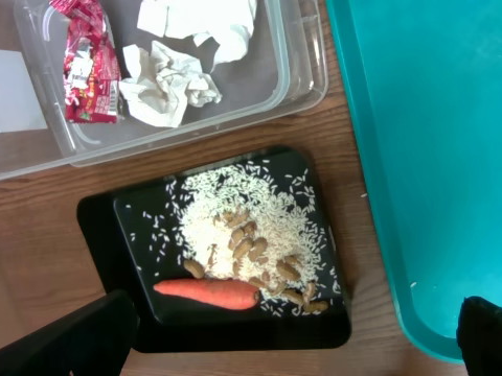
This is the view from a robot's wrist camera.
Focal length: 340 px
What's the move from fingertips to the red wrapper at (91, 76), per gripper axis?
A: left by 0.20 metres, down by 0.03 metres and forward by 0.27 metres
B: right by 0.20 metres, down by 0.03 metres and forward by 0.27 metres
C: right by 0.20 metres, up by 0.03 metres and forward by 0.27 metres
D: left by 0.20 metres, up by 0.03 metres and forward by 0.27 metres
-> D
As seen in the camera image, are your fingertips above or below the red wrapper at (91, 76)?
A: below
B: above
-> A
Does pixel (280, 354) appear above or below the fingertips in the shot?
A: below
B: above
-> A
